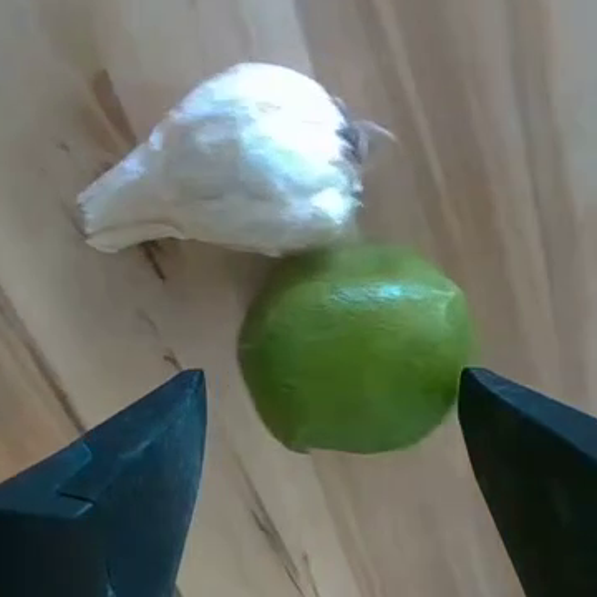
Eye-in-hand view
Prompt: Give me the side offset to the knobbly off-white garlic, measured from the fingertips.
Response: Roughly 2.2cm to the left.

Prompt: How far left/right must the TCP travel to sit in line with the smooth round lime?
Response: Close to 0.2cm to the right.

Prompt: Please tell me the depth of the knobbly off-white garlic as seen from the camera.
Response: About 9.5cm from the camera.

Prompt: Need depth of the smooth round lime from the camera.
Response: 10.5cm.

